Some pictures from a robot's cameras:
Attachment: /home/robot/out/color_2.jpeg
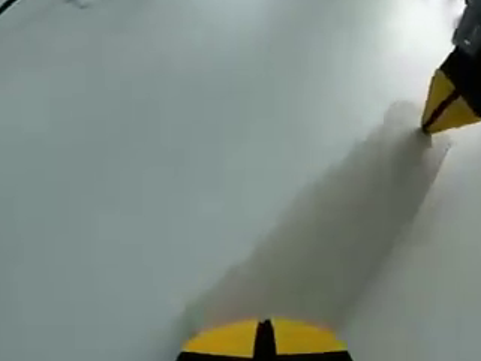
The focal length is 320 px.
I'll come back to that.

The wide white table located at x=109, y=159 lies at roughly 0.189 m from the camera.
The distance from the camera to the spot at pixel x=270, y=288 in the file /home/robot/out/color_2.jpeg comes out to 0.165 m.
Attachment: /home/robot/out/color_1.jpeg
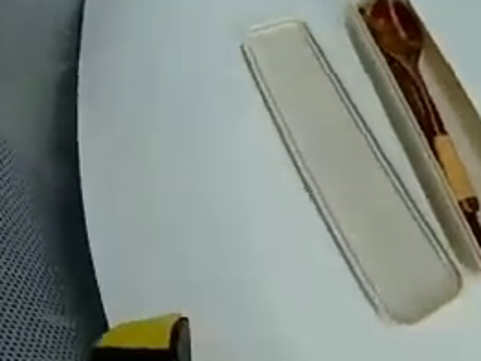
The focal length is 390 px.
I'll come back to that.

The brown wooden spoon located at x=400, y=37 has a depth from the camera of 0.258 m.
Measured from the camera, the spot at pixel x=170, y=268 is 0.223 m away.
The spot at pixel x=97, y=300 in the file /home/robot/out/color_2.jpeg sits 0.145 m from the camera.
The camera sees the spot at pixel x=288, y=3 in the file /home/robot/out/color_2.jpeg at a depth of 0.332 m.
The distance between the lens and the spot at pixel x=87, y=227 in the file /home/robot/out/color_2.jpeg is 0.165 m.
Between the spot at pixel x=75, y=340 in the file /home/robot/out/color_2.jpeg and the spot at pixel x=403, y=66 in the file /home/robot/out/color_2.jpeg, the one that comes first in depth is the spot at pixel x=75, y=340 in the file /home/robot/out/color_2.jpeg.
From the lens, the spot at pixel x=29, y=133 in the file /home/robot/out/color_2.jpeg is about 0.187 m away.
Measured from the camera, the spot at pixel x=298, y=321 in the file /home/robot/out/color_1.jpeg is 0.202 m away.
